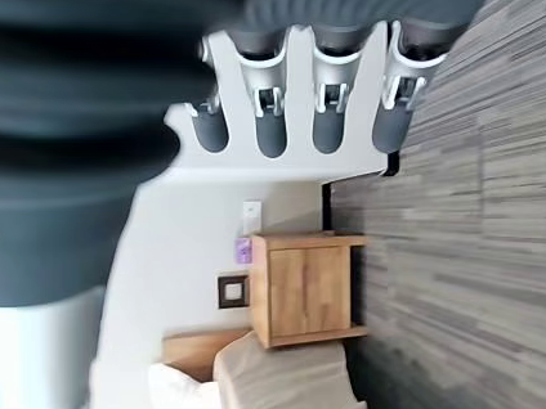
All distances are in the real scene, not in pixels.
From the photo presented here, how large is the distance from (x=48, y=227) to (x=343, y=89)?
0.120 m

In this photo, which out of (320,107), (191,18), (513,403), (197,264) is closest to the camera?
(191,18)

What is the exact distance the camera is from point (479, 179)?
93.6 centimetres

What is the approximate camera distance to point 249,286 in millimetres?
1680

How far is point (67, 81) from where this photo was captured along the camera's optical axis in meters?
0.053

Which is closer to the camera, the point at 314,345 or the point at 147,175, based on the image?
the point at 147,175

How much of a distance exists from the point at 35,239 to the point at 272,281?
1346 mm

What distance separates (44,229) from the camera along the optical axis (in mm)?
64

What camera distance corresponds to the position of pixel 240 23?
7.1cm

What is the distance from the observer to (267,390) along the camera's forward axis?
116.6 cm

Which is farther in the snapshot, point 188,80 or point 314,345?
point 314,345

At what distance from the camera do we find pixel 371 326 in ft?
4.740

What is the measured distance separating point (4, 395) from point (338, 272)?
1.419 meters

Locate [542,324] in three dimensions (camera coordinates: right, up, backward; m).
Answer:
(0.518, -0.233, -0.783)

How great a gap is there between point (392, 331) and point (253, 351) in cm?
50.8

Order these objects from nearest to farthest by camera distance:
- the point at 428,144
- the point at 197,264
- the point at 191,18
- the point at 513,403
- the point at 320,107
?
the point at 191,18
the point at 320,107
the point at 513,403
the point at 428,144
the point at 197,264

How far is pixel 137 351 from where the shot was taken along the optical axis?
1646 millimetres

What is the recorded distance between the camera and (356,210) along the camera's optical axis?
60.80 inches

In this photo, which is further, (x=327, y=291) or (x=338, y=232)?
(x=338, y=232)

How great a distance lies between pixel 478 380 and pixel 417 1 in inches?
42.37

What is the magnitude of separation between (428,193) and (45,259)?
3.773ft

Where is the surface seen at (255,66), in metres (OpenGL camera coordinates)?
(-0.006, 0.048, -0.142)

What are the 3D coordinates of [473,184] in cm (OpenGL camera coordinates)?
(46.5, 4.4, -95.5)
